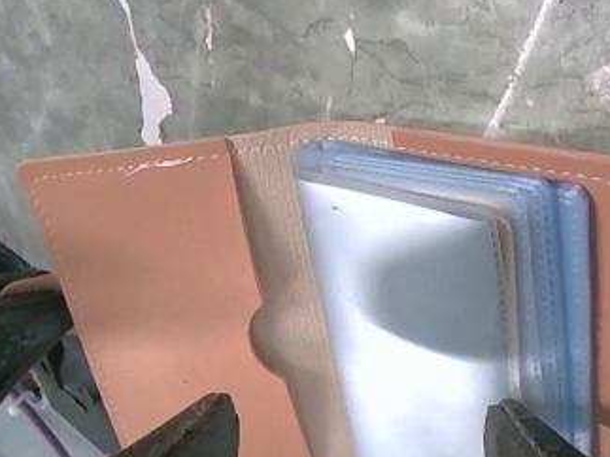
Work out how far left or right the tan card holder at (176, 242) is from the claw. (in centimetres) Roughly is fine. 5 cm to the left.
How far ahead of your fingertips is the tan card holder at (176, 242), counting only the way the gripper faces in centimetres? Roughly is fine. About 5 cm.
